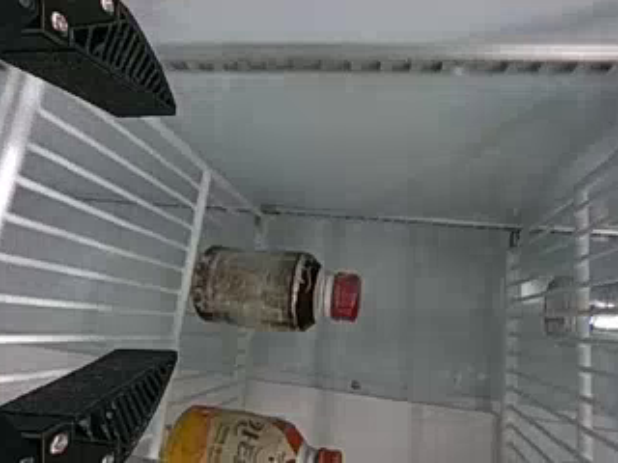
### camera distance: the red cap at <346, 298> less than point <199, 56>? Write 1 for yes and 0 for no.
0

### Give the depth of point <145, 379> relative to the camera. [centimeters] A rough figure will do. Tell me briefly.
Point <145, 379> has a depth from the camera of 14 cm.

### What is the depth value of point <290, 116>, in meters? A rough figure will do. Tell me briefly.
In camera coordinates, point <290, 116> has a depth of 0.26 m.

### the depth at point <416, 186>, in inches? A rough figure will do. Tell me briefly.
In this image, the depth of point <416, 186> is roughly 14 in.

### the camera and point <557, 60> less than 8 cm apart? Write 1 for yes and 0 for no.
0

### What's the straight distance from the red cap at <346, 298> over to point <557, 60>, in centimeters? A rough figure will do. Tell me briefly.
Between the red cap at <346, 298> and point <557, 60>, the distance is 21 cm.

